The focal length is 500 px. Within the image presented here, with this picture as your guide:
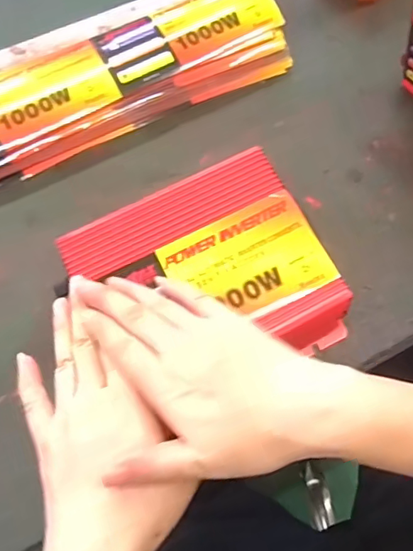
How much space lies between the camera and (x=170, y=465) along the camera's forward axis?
0.284 meters

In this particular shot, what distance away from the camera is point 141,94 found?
0.455 metres

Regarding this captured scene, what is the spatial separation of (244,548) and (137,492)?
315mm

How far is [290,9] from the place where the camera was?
1.662 ft

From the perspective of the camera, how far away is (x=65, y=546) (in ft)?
0.929

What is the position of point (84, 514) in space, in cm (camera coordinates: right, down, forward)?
(-6.5, 12.9, 28.7)

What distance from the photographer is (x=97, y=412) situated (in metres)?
0.316

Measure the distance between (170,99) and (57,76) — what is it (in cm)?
9.9

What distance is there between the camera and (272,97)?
1.557ft

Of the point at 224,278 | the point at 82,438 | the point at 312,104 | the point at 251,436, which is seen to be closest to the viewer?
the point at 251,436

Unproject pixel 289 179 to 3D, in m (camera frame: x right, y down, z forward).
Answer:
(0.075, -0.086, 0.443)

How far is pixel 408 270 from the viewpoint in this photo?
405 mm

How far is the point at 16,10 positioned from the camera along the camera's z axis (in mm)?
990

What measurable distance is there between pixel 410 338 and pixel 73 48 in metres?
0.392

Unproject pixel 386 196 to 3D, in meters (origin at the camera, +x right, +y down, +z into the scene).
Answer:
(0.161, -0.071, 0.432)

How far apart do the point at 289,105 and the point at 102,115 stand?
0.558 feet

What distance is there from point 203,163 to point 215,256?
129 millimetres

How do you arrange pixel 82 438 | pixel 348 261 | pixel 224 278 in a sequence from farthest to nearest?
pixel 348 261
pixel 224 278
pixel 82 438

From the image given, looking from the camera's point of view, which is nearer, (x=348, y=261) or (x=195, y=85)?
(x=348, y=261)

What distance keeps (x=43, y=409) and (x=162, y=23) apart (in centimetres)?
34.8

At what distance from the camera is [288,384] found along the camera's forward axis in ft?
0.946

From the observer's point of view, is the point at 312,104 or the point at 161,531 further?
the point at 312,104
